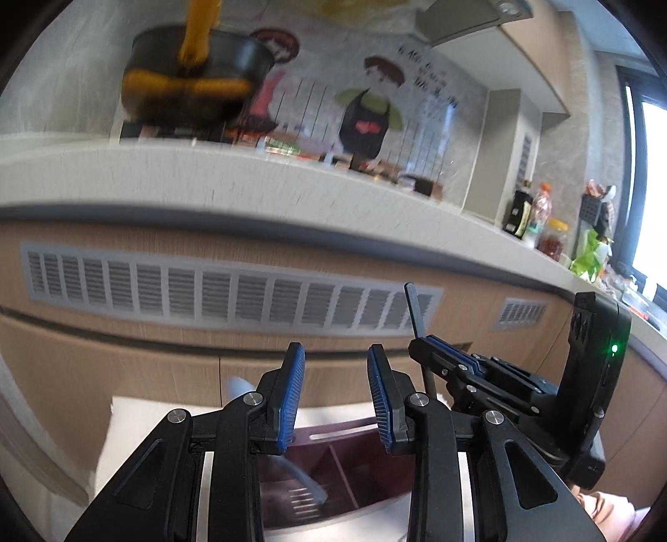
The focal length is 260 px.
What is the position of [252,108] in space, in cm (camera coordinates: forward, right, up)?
(59.7, -23.7, 50.1)

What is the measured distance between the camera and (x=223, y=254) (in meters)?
0.224

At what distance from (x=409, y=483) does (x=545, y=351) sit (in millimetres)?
676

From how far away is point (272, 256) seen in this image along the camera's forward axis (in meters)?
0.241

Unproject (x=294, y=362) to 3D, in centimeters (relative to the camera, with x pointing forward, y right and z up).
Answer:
(10.1, -1.6, -3.4)

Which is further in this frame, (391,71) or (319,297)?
(391,71)

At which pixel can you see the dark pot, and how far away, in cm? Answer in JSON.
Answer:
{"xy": [196, 79], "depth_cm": 24.7}

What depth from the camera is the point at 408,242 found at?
25.6 cm

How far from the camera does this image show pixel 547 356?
0.560m

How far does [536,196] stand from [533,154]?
0.225 meters

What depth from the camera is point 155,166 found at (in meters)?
0.149

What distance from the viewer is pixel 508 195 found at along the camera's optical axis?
0.790m

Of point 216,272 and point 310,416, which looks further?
point 310,416

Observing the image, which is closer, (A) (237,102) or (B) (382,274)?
(B) (382,274)

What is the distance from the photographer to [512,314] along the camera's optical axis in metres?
0.456

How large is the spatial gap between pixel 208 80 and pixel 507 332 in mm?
746

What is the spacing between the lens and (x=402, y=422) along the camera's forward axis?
70 mm

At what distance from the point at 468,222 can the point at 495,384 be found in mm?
191
